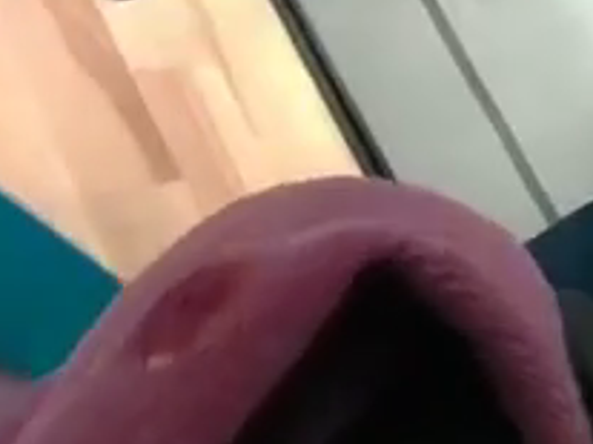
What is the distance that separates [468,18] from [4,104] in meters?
2.131

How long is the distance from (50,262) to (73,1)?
16.3cm

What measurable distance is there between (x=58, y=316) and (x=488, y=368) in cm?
15.6

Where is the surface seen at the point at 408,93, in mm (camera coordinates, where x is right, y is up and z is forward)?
(246, 280, 1995)

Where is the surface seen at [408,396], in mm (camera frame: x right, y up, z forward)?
(9, -14, 77)

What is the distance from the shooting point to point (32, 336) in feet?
0.711

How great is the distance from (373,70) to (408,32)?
0.213m

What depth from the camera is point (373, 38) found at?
2.011m

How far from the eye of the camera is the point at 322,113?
414 millimetres

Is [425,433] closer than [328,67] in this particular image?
Yes

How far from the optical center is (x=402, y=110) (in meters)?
1.959

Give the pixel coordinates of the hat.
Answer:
(244,402)

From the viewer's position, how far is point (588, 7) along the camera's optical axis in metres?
2.908

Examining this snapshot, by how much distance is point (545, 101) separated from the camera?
238.5cm

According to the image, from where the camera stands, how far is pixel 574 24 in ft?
8.985

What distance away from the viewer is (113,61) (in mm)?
349
